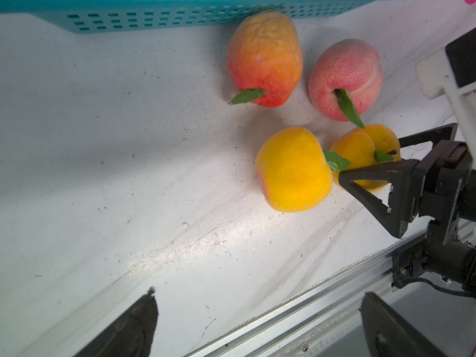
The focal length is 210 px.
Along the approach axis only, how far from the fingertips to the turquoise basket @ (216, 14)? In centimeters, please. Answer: 14.5
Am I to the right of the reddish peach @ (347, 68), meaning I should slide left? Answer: no
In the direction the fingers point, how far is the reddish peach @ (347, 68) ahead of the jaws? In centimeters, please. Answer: 15.4
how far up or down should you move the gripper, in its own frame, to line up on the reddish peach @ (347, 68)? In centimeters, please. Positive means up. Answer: 9.2
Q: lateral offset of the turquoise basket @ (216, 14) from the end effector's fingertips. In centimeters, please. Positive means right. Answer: -2.9
